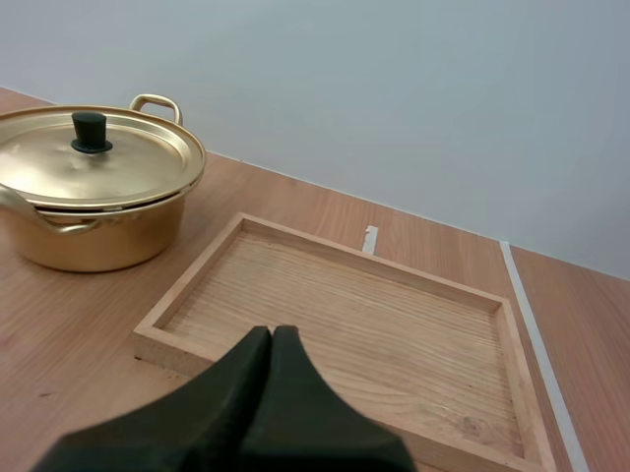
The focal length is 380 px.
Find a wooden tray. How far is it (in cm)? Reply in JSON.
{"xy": [335, 314], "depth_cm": 30.2}
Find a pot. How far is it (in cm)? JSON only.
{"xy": [94, 191], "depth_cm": 25.9}
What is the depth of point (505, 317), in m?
0.32
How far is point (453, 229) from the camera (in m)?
0.47
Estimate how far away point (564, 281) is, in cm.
43.1
